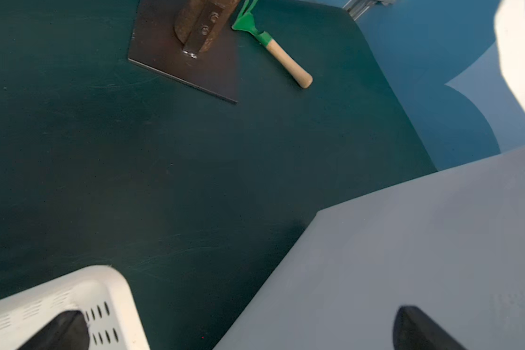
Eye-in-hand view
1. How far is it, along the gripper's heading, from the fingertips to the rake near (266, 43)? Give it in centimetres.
42 cm.
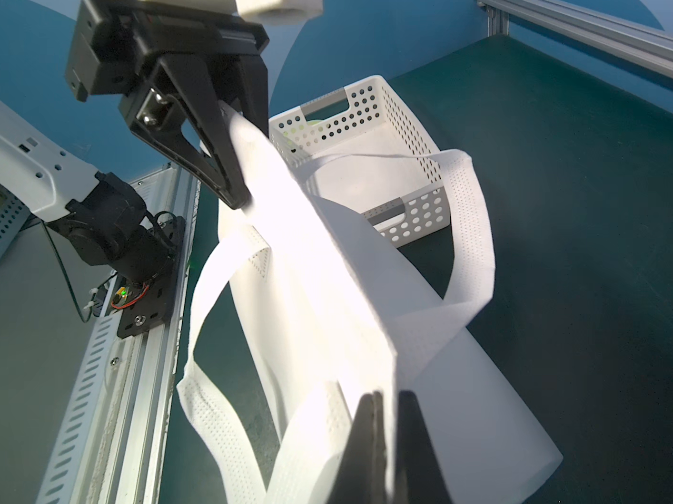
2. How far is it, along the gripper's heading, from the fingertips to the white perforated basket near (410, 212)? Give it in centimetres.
27 cm.
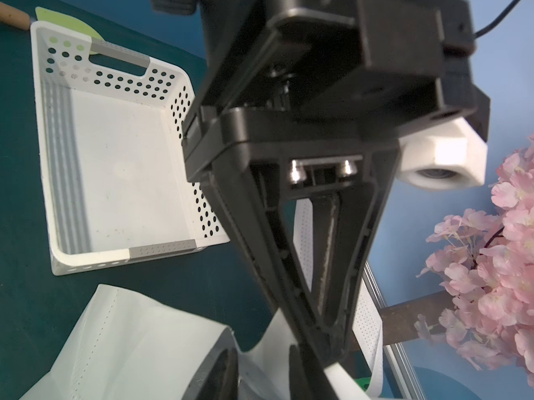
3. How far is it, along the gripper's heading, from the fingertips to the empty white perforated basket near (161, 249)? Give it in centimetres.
21 cm.
